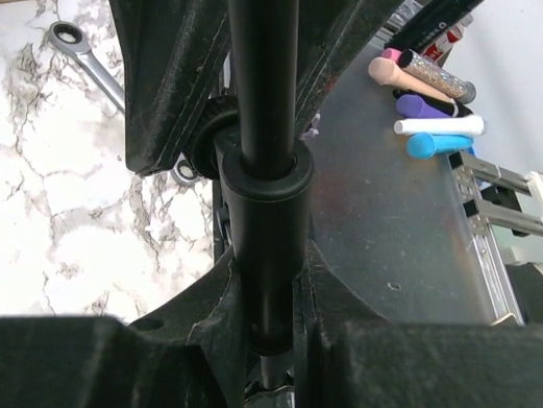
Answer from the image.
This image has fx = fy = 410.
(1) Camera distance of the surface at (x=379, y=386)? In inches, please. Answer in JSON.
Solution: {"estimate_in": 1.2}
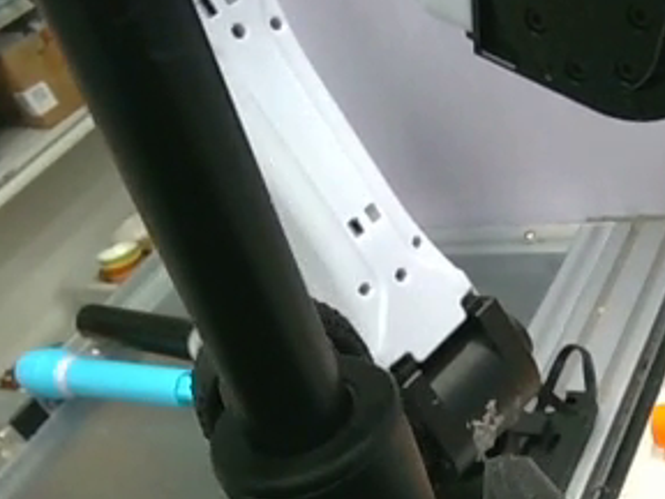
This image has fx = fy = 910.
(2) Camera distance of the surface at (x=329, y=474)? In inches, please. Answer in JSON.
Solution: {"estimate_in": 3.4}
